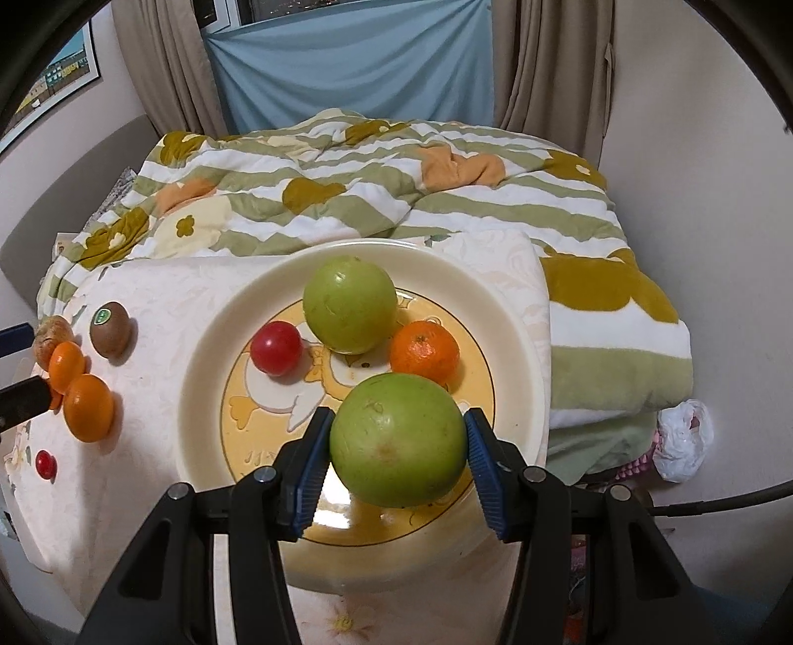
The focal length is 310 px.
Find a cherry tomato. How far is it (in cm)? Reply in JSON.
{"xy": [276, 346], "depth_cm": 16.0}
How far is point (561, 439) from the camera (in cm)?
36.4
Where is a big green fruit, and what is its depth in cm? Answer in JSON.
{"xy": [397, 430], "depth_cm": 8.9}
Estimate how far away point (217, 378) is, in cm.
16.8
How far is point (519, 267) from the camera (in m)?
0.205
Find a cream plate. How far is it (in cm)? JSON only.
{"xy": [238, 415], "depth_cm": 16.3}
